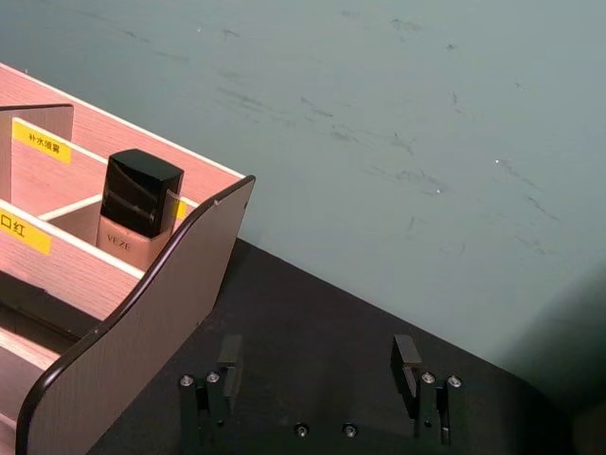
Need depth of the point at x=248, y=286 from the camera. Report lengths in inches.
15.6

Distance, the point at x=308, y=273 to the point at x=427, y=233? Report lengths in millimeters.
148

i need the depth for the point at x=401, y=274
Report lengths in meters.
0.445

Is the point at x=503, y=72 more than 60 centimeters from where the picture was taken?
No

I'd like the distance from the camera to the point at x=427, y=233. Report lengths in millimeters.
418

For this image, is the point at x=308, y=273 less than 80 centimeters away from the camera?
Yes

